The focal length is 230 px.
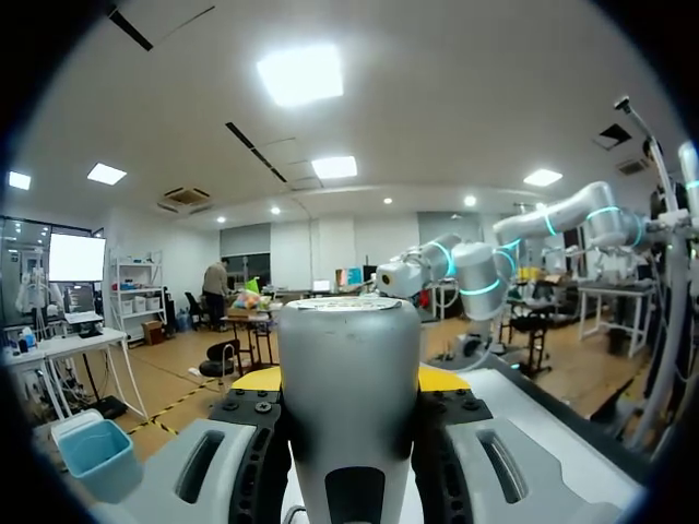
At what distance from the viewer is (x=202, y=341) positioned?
3313mm

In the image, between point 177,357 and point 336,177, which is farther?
point 336,177

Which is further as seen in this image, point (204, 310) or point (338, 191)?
point (204, 310)

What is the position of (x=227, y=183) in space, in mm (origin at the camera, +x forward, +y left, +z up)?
(3032, 1978, 1342)

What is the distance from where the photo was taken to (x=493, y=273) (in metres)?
0.460

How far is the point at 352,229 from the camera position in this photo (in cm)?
487.5

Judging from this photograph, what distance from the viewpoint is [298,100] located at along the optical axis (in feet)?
5.272

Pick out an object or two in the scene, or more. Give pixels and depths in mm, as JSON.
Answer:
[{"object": "probe", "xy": [350, 394], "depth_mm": 65}]

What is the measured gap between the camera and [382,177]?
349.7cm

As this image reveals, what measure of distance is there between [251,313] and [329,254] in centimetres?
302.9

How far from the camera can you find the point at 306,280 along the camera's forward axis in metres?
4.856

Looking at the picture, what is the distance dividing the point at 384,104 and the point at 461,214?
358.0 centimetres

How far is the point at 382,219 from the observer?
15.971 ft

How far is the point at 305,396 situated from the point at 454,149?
3.223 metres

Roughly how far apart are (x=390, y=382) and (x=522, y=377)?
27.86 inches

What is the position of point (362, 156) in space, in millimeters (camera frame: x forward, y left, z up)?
(2817, -95, 1510)

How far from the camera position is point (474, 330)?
7.165 feet

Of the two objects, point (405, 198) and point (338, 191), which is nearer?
point (338, 191)
